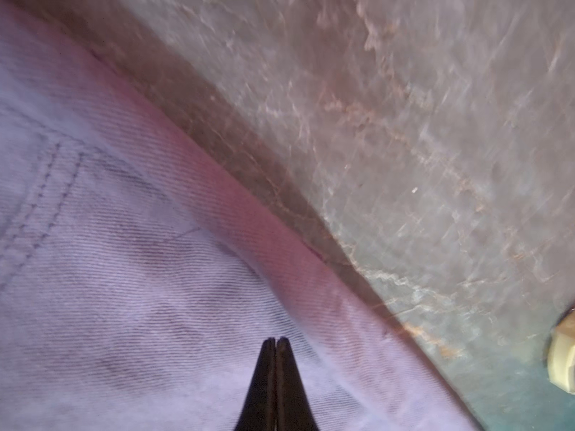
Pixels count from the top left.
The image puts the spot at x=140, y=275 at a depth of 0.085 m.
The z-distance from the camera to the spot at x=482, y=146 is 0.156 m.
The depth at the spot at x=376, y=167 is 0.132 m.
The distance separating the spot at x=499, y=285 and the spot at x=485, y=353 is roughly 0.060 m.
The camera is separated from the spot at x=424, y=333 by 0.179 m.
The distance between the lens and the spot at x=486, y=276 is 0.189 m.
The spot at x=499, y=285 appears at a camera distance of 0.199 m.
